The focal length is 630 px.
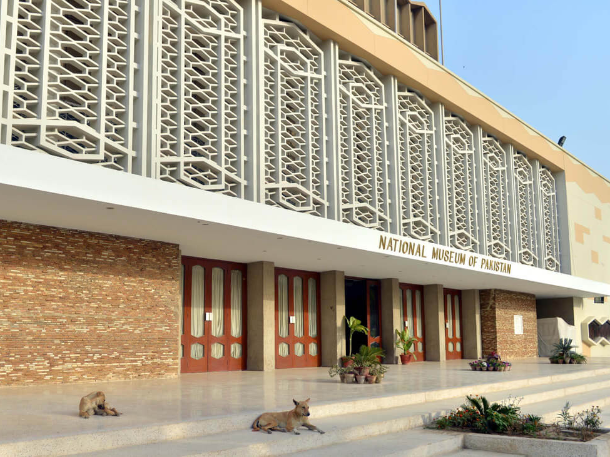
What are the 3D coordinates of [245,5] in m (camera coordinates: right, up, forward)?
(-1.39, 5.24, 14.67)

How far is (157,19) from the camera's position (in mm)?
12413

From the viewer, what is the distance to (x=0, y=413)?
7.72 meters

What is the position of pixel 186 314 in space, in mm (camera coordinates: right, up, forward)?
(-2936, -2128, 15538)

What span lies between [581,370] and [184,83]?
550 inches

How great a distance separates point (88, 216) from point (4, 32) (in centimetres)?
324

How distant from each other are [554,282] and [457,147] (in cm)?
691

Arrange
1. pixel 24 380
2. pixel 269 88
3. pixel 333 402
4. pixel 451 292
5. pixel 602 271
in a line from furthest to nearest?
pixel 602 271, pixel 451 292, pixel 269 88, pixel 24 380, pixel 333 402

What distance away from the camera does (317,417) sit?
889cm

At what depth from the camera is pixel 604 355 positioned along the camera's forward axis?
31648 mm

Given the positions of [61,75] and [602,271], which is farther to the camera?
[602,271]

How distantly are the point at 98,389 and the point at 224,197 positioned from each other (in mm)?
4049

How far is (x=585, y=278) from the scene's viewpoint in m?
28.6

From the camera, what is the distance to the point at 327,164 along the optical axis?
1617cm

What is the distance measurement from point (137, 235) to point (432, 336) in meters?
13.9

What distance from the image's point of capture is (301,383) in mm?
12758

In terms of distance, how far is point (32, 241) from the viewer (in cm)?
1137

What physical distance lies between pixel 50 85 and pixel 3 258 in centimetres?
311

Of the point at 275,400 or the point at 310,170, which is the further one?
the point at 310,170

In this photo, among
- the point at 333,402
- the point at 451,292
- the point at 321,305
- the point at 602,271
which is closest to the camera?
the point at 333,402

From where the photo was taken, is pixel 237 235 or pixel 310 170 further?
pixel 310 170

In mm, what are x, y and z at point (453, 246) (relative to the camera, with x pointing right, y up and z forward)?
(4963, -605, 20862)

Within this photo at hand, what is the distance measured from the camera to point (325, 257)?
16.3m
